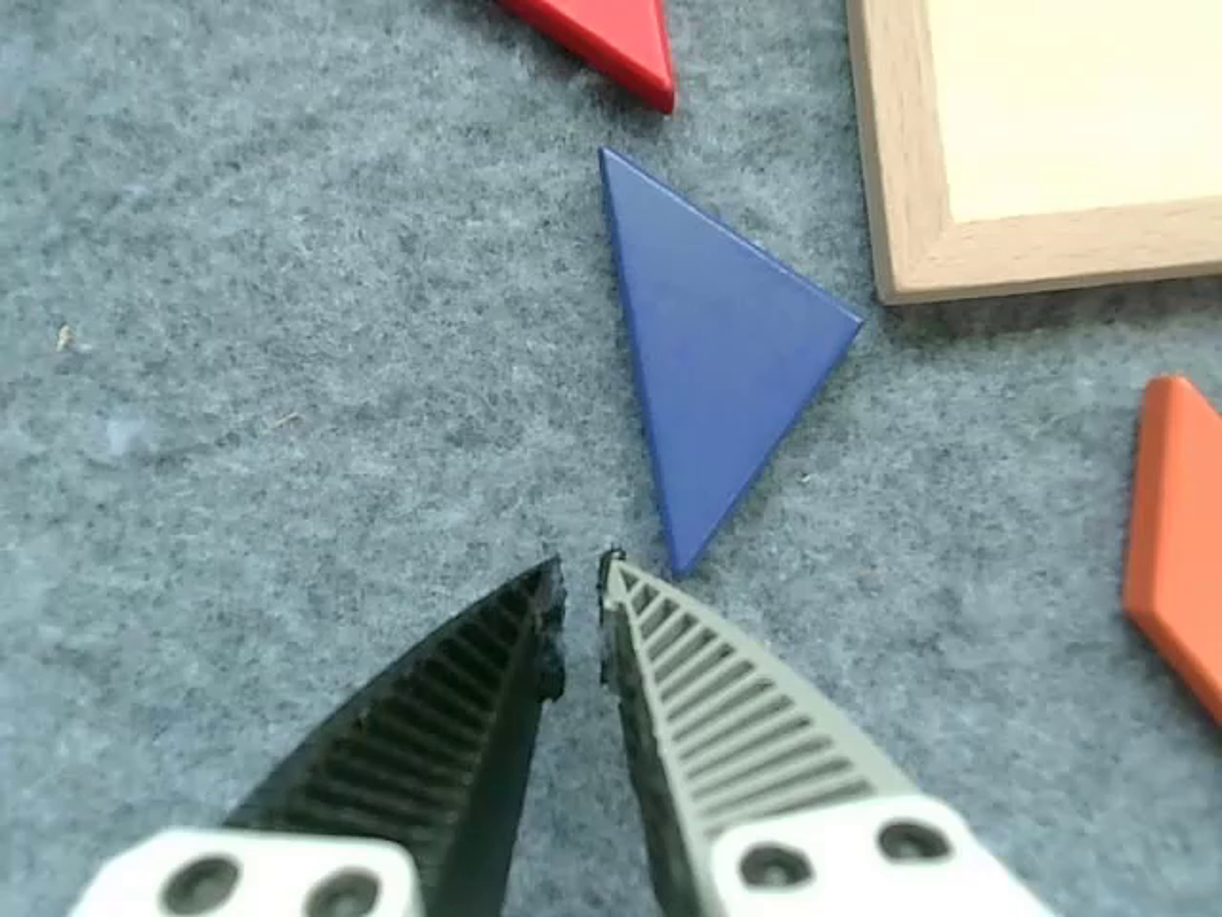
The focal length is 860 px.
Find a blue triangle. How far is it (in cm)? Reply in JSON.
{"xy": [739, 339], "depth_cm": 12.6}
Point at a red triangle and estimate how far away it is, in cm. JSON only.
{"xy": [617, 37], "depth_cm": 12.9}
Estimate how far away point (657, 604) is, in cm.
11.2
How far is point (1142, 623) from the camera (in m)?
0.125
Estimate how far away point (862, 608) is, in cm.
13.1
